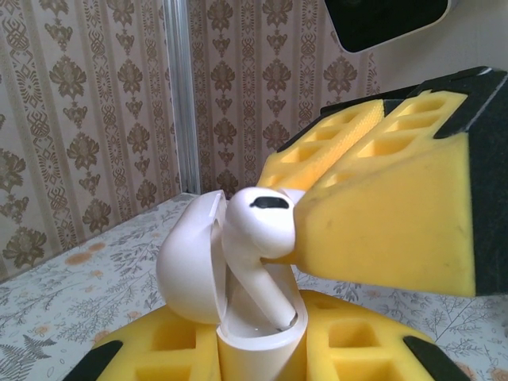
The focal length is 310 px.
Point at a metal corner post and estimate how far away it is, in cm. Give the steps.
Position in the image: (178, 103)
Edge pixels: (172, 97), (194, 96)
Span in the image = √((194 - 172)² + (97 - 96)²) = 22 px
Physical span ≈ 5.5 cm
Distance = focal length × physical span / span in the image = 310 × 5.5 / 22 = 77.5 cm
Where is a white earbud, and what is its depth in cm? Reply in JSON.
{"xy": [258, 226], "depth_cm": 5.8}
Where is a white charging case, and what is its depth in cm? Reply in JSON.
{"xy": [258, 337], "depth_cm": 6.4}
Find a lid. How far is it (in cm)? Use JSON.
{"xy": [189, 270], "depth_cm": 6.1}
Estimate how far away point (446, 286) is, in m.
0.06
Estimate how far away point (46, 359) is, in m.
0.34
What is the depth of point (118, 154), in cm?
67.3
